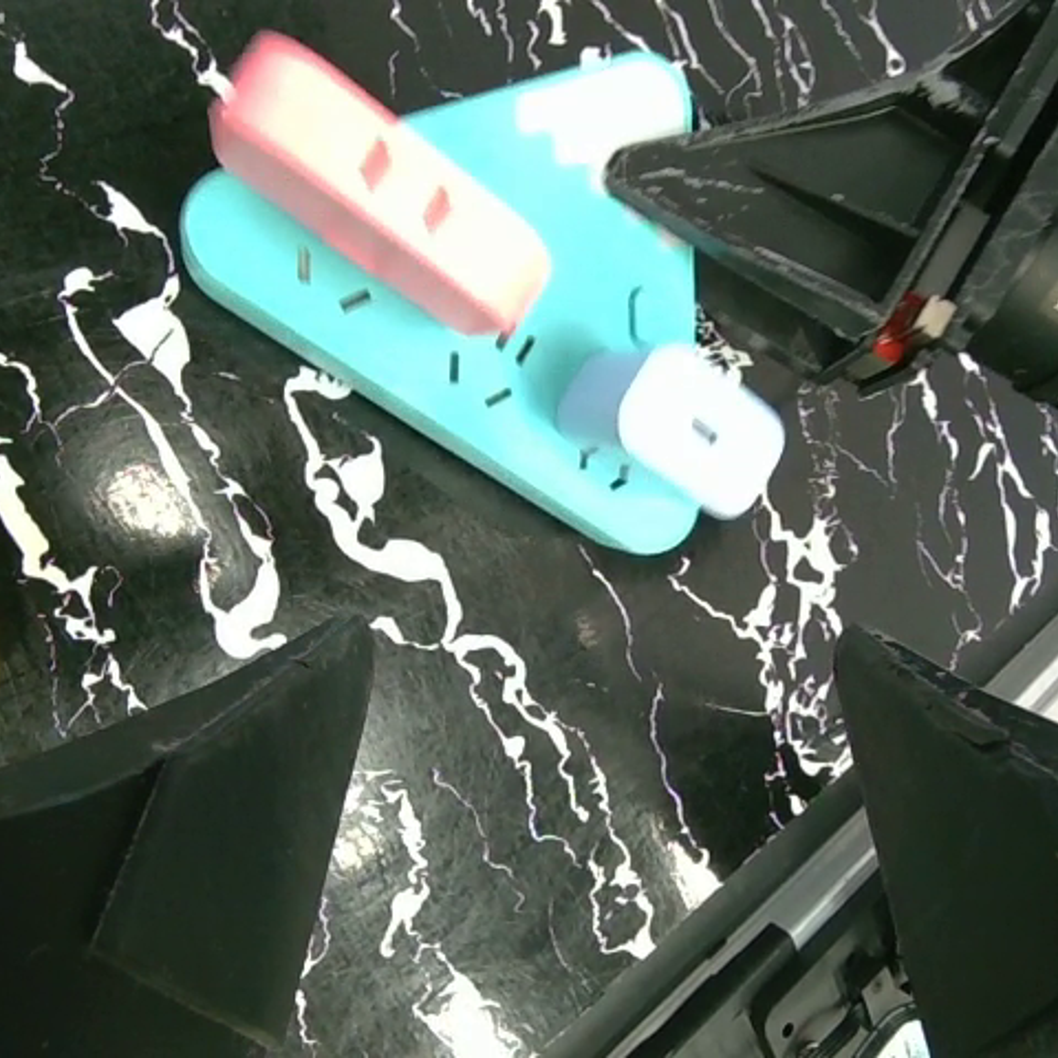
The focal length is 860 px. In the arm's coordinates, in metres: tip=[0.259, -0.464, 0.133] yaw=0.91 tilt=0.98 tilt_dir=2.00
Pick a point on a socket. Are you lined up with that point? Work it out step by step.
Socket: at (459, 331)
Where the gripper would land if lowered straight down: (373, 587)
Offset right in the picture ≈ 0.007 m
Offset up in the picture ≈ 0.068 m
Picture right, in the arm's axes = (cos(yaw), sin(yaw)) = (cos(0.91), sin(0.91)) = (0.614, 0.790)
Picture up, in the arm's axes = (-sin(yaw), cos(yaw)) = (-0.790, 0.614)
Move = offset right × picture right + offset up × picture up = 0.007 × (0.614, 0.790) + 0.068 × (-0.790, 0.614) = (-0.049, 0.047) m
New position = tip + move = (0.259, -0.464) + (-0.049, 0.047) = (0.210, -0.417) m
Distance to move = √((-0.049)² + 0.047²) = 0.068 m
Lined up (within 0.02 m)? 0.068 ≥ 0.02, so no
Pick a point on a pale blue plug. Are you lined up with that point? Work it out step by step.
Pale blue plug: at (671, 430)
Where the gripper would land if lowered straight down: (373, 587)
Offset right in the picture ≈ 0.047 m
Offset up in the picture ≈ 0.043 m
Picture right, in the arm's axes = (cos(yaw), sin(yaw)) = (cos(0.91), sin(0.91)) = (0.614, 0.790)
Picture up, in the arm's axes = (-sin(yaw), cos(yaw)) = (-0.790, 0.614)
Move = offset right × picture right + offset up × picture up = 0.047 × (0.614, 0.790) + 0.043 × (-0.790, 0.614) = (-0.005, 0.064) m
New position = tip + move = (0.259, -0.464) + (-0.005, 0.064) = (0.254, -0.400) m
Distance to move = √((-0.005)² + 0.064²) = 0.064 m
Lined up (within 0.02 m)? 0.064 ≥ 0.02, so no
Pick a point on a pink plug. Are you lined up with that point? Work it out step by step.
Pink plug: at (382, 210)
Where the gripper would land if lowered straight down: (373, 587)
Offset right in the picture ≈ -0.019 m
Offset up in the picture ≈ 0.086 m
Picture right, in the arm's axes = (cos(yaw), sin(yaw)) = (cos(0.91), sin(0.91)) = (0.614, 0.790)
Picture up, in the arm's axes = (-sin(yaw), cos(yaw)) = (-0.790, 0.614)
Move = offset right × picture right + offset up × picture up = -0.019 × (0.614, 0.790) + 0.086 × (-0.790, 0.614) = (-0.080, 0.038) m
New position = tip + move = (0.259, -0.464) + (-0.080, 0.038) = (0.179, -0.426) m
Distance to move = √((-0.080)² + 0.038²) = 0.089 m
Lined up (within 0.02 m)? 0.089 ≥ 0.02, so no
